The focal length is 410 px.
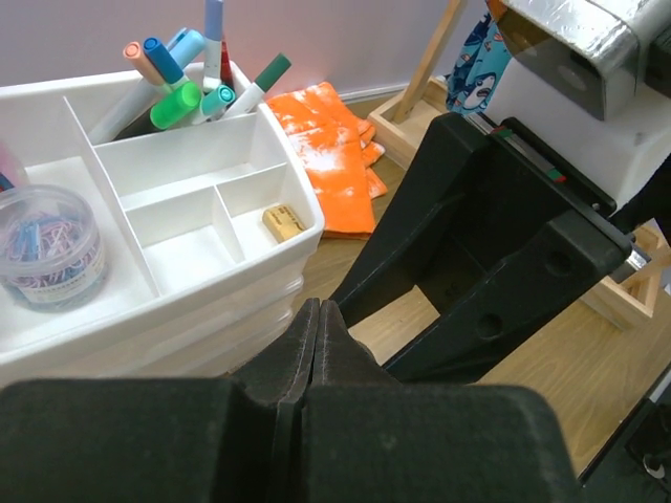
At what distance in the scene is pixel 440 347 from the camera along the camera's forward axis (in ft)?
0.502

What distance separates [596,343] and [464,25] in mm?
669

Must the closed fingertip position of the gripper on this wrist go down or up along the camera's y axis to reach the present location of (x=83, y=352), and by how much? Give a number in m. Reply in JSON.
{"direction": "down", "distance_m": 0.040}

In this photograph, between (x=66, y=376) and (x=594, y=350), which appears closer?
(x=66, y=376)

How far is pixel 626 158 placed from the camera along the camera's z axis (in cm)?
12.2

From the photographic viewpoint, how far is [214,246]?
1.028 ft

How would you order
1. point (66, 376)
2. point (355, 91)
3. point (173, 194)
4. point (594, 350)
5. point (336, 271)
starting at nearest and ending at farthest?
1. point (66, 376)
2. point (173, 194)
3. point (336, 271)
4. point (594, 350)
5. point (355, 91)

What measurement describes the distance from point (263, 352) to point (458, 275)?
4.68 inches

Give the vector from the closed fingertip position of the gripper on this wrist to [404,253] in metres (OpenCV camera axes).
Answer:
(0.033, -0.020, 0.019)

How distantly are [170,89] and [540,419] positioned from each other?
0.314 meters

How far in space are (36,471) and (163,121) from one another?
29.5 centimetres

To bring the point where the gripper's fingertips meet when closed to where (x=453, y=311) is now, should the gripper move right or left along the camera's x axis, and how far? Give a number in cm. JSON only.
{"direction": "right", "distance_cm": 4.9}

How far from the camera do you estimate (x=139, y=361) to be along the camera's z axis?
313mm

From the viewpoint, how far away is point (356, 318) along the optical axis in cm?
19.7

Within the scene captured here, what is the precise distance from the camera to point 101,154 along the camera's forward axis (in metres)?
0.275

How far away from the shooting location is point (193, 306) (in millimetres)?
288

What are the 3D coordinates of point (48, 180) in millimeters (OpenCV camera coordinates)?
(-216, -57, 303)

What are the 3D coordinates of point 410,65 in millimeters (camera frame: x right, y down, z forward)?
(155, -411, 878)

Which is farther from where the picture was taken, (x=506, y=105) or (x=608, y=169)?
(x=506, y=105)

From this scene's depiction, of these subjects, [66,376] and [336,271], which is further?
[336,271]

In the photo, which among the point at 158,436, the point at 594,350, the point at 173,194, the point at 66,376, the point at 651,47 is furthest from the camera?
the point at 594,350

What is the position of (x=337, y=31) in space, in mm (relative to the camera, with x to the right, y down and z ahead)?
(-2, -383, 696)

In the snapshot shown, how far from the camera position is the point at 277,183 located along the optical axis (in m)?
0.335

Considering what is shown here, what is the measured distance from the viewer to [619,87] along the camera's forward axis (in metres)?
0.102

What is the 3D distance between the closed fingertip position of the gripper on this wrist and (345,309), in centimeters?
3.0

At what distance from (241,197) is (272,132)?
0.188ft

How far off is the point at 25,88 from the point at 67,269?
13.5 cm
